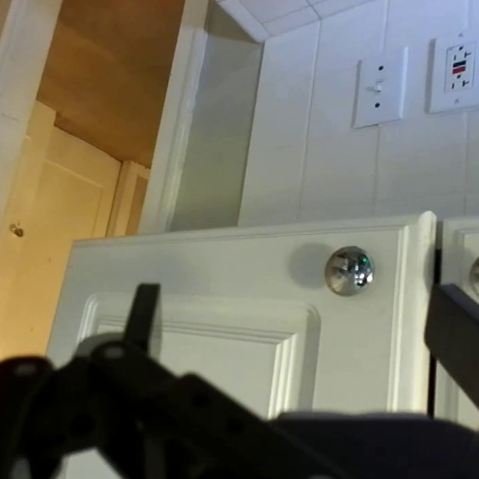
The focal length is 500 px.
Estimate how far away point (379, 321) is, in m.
0.277
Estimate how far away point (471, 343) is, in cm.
13.5
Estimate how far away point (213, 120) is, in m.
0.912
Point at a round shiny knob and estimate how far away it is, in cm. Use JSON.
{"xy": [350, 270], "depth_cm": 28.9}
